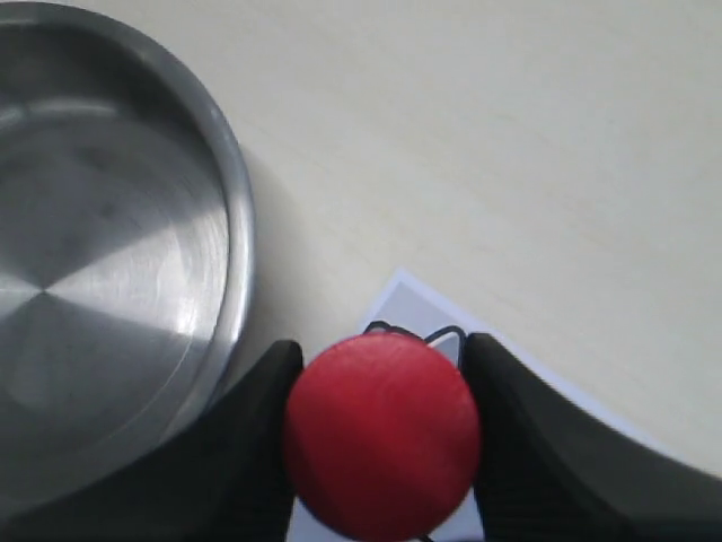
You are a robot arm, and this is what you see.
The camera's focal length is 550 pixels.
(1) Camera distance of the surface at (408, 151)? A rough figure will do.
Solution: Approximately 21 cm.
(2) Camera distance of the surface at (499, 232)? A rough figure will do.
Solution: Approximately 20 cm.
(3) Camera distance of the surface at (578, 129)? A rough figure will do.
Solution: Approximately 21 cm.
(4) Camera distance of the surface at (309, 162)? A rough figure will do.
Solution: Approximately 21 cm.
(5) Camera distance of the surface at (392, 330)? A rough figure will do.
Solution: Approximately 19 cm.
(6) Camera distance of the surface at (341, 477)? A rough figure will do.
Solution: Approximately 9 cm.
